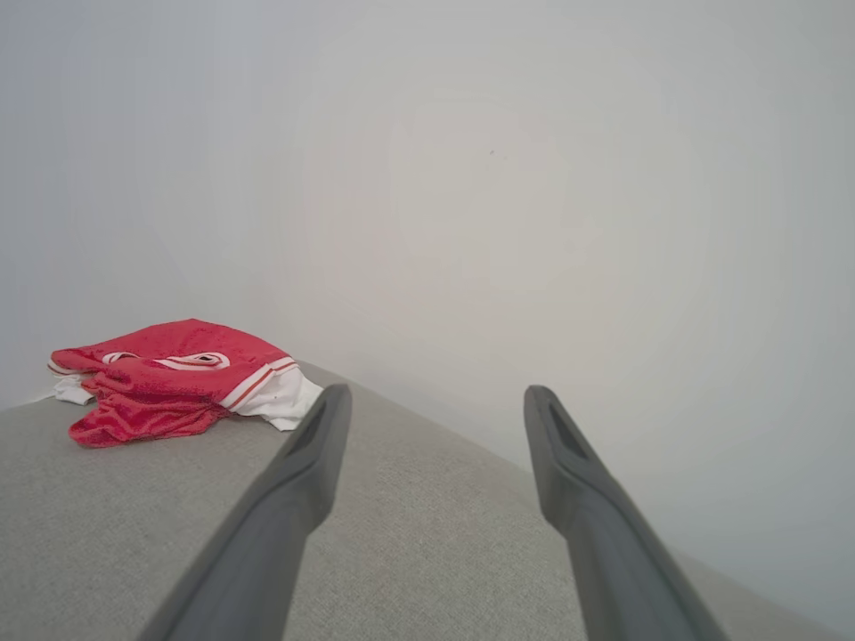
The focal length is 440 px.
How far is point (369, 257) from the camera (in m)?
0.77
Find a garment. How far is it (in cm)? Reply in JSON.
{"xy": [185, 372], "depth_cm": 43.4}
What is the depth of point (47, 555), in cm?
28.0
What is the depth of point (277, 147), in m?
0.87
